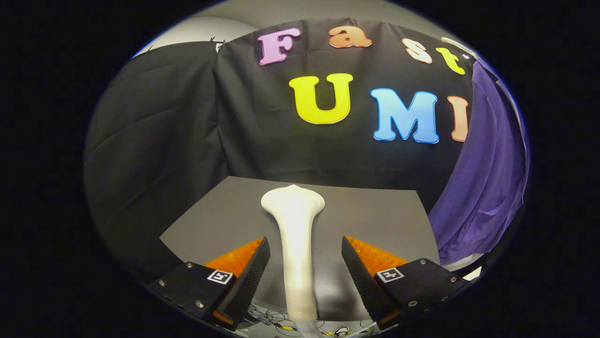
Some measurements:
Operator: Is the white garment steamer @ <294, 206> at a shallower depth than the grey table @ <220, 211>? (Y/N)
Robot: Y
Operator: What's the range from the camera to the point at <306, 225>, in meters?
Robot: 0.221 m
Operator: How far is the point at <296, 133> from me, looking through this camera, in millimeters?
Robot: 733 mm
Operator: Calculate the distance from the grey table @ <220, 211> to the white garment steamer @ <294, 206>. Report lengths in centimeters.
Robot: 21.6 cm
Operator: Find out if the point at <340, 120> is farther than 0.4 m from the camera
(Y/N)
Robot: Y
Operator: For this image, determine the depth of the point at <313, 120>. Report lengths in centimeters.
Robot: 69.1 cm
